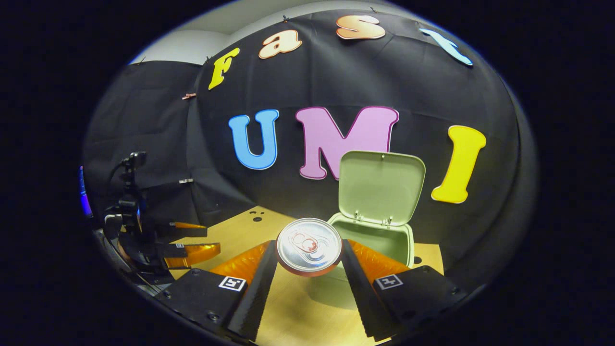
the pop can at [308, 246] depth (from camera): 11.3cm
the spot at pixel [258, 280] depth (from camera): 7.0cm
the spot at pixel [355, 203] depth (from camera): 35.2cm
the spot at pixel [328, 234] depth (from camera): 12.3cm
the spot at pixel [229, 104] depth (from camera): 61.5cm
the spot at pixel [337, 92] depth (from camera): 42.5cm
